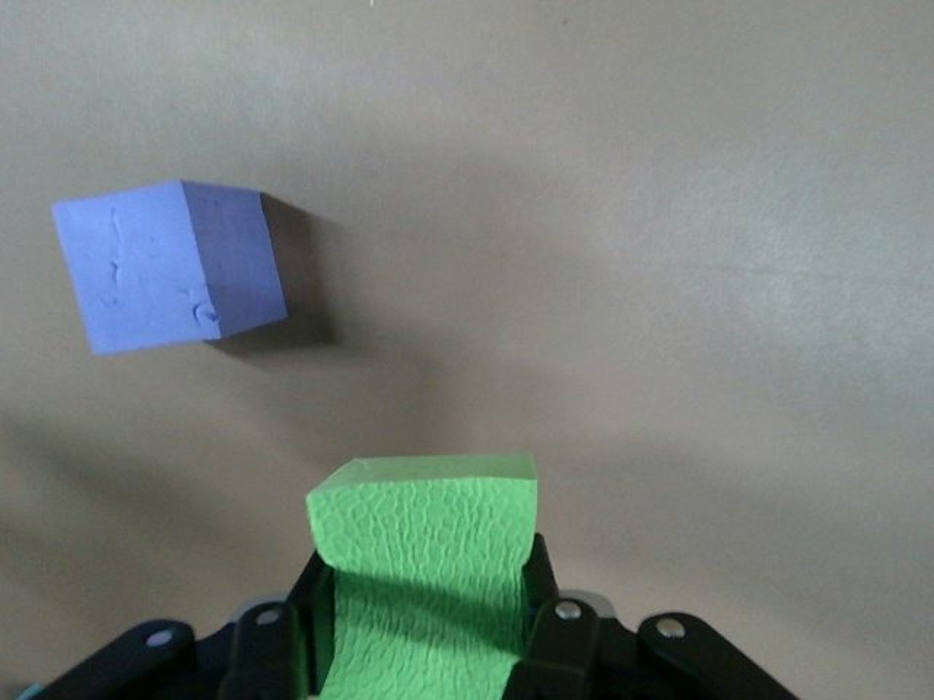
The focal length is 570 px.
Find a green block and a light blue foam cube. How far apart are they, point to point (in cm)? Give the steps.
Green block: at (423, 538), depth ≈ 13.7 cm
Light blue foam cube: at (170, 261), depth ≈ 21.7 cm
Difference in the image plane ≈ 13.2 cm
Depth difference = 21.7 − 13.7 = 8.0 cm
Straight-line distance = √(difference in the image plane² + depth difference²) = √(13.2² + 8.0²) = 15.4 cm
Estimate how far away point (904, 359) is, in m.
0.238
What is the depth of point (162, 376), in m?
0.298
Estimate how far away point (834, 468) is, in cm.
25.3
